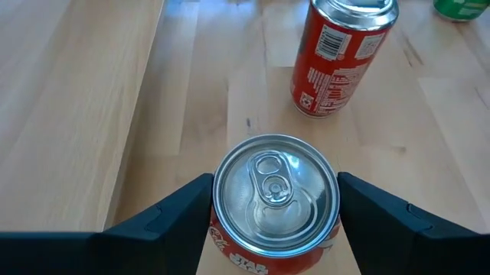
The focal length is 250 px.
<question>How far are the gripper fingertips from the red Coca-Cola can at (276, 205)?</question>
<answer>1.3 cm.</answer>
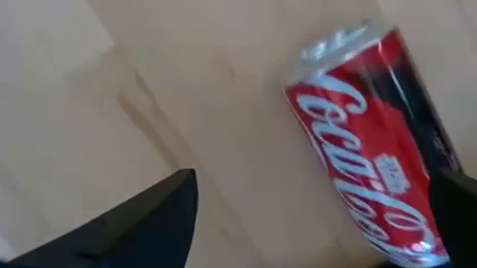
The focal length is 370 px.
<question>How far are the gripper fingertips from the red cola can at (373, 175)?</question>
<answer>7.8 cm.</answer>
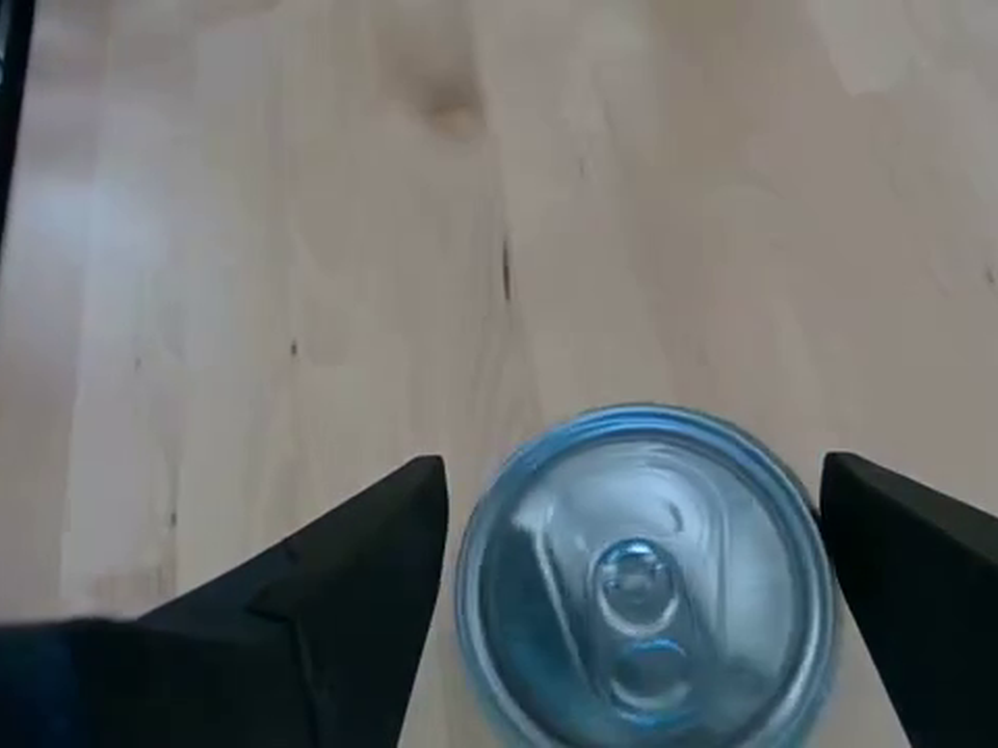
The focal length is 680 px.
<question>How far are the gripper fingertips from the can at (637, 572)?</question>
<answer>1.3 cm.</answer>
